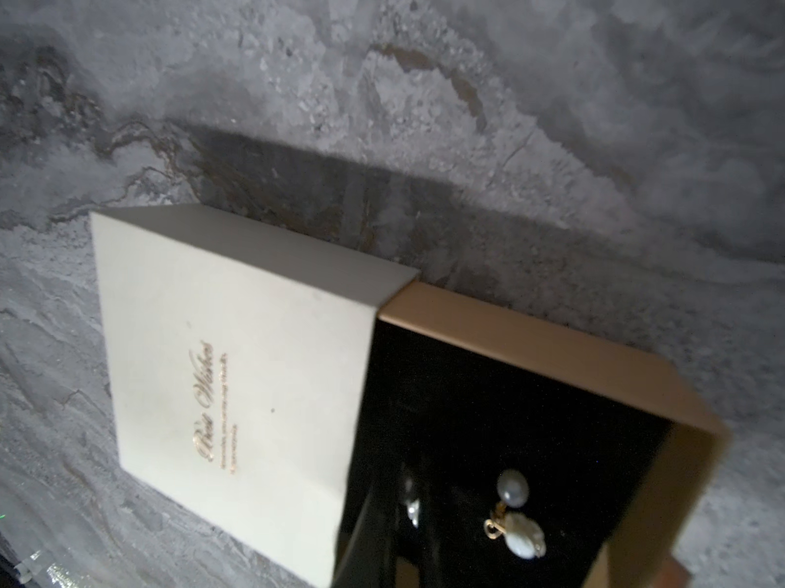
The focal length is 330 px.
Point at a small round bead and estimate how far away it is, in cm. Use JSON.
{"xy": [512, 484], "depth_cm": 9.8}
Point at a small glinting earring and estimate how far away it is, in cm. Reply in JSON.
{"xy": [510, 523], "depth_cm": 9.9}
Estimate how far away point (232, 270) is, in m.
0.083
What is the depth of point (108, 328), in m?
0.105
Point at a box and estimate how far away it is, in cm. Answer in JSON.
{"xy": [264, 329], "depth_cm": 8.4}
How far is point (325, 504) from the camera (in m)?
0.091
